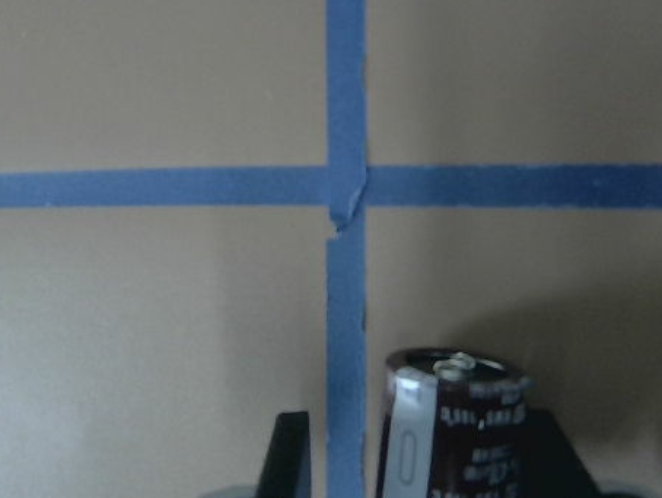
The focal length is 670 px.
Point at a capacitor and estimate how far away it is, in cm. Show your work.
Pixel: (452, 408)
Edges: (380, 448), (520, 461)
Size in pixels = √((520 - 380)² + (461 - 448)²) = 141 px
Physical size ≈ 2.7 cm
Depth = focal length × physical size / size in pixels = 670 × 2.7 / 141 = 12.8 cm
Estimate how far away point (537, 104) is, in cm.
15.3
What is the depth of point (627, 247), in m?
0.148
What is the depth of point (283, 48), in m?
0.169
